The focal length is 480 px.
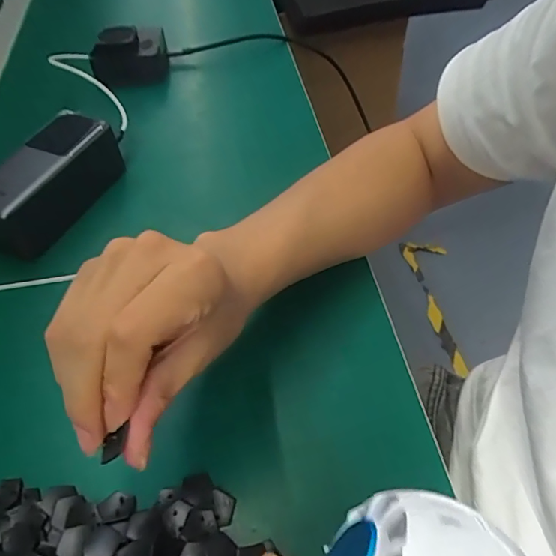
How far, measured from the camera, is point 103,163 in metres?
0.40

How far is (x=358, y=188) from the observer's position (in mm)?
337

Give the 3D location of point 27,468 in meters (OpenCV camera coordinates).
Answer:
(-0.212, 0.162, 0.403)

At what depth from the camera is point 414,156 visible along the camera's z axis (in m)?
0.35

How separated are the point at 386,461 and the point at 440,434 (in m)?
0.18

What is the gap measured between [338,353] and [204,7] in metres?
1.09

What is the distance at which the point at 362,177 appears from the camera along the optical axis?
341mm

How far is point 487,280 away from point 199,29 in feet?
3.21

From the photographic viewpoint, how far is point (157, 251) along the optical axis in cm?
20.0

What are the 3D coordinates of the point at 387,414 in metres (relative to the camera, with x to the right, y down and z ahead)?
(0.072, 0.091, 0.315)

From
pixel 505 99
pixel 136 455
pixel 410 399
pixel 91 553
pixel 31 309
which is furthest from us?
pixel 31 309

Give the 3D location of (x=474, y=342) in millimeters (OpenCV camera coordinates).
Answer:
(479, 156, 1156)

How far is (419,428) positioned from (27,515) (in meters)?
0.23

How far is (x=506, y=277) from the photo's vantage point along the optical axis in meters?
1.22

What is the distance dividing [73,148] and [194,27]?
3.165 feet

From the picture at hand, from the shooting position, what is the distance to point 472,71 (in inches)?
11.81

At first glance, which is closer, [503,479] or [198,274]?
[198,274]

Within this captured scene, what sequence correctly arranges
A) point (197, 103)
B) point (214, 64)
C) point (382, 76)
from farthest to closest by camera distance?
point (382, 76) > point (214, 64) > point (197, 103)

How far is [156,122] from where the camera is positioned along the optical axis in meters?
0.49

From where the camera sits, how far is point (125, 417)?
0.19 metres

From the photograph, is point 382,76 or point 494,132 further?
point 382,76

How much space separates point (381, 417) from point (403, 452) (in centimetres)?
2.5

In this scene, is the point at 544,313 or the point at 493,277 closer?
the point at 544,313
